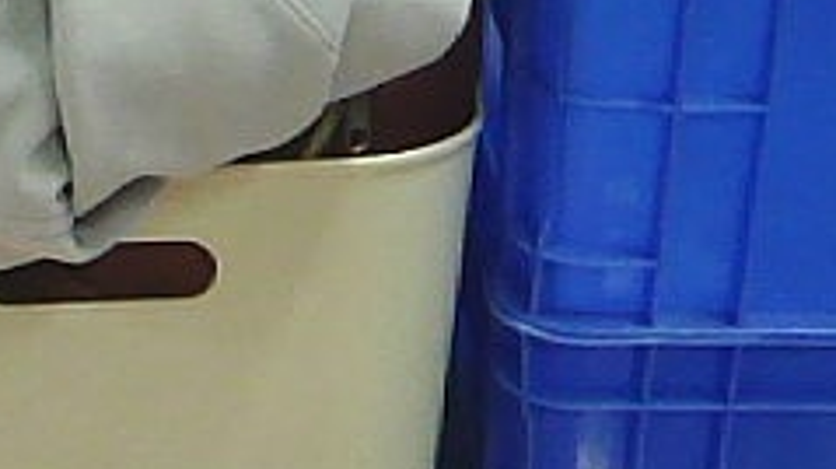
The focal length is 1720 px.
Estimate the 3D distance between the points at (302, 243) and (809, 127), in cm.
16.6
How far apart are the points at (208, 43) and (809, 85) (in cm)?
21.5
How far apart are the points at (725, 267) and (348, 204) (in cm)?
13.0
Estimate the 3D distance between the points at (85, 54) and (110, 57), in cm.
0.7
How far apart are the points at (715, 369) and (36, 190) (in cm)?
26.2
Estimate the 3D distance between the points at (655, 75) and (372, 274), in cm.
10.9
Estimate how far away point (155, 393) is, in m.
0.569
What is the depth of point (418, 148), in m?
0.568
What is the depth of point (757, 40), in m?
0.536
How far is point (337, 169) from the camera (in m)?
0.541
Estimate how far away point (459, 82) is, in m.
0.573
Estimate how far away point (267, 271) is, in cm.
55.2
